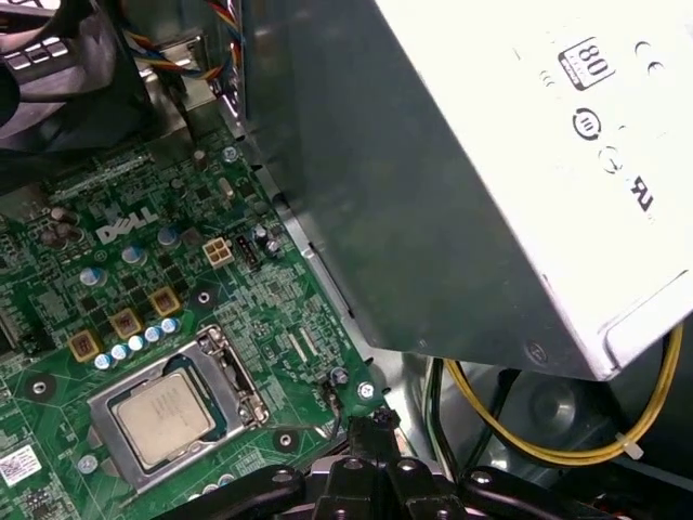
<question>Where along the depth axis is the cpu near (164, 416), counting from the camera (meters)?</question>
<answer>0.181 meters</answer>
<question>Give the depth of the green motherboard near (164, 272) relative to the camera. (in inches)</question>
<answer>7.7 inches</answer>
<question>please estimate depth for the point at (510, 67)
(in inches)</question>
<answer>3.2 inches</answer>
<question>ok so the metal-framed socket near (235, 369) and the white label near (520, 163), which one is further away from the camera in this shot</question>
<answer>The metal-framed socket</answer>
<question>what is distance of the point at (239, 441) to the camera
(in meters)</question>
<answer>0.192 meters</answer>
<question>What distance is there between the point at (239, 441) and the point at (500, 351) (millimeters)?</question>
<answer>137 millimeters</answer>
